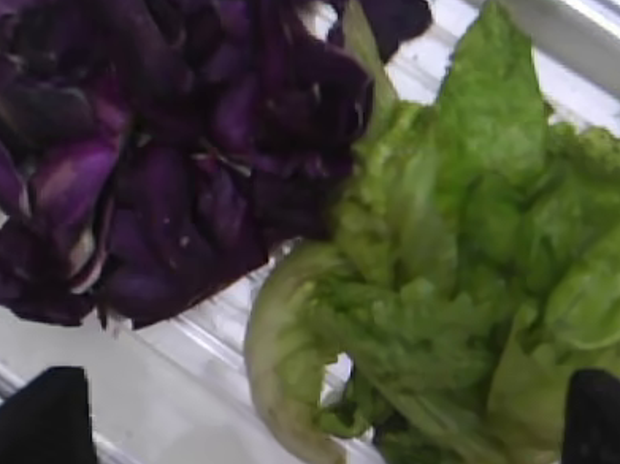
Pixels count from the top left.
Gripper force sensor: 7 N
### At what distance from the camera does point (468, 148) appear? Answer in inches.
6.5 inches

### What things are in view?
Purple leaves, green leaves, a pale ribbed surface, dark gripper tips

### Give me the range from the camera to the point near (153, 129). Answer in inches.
7.4 inches

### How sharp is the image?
Somewhat soft and blurry

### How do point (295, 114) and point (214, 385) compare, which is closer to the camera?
point (295, 114)

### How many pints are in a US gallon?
There are 8 US pints in a US gallon.

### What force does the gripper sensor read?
The gripper force sensor reads 7 N.

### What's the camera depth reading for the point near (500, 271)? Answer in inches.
6.5 inches

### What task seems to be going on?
Probably picking up leafy vegetables

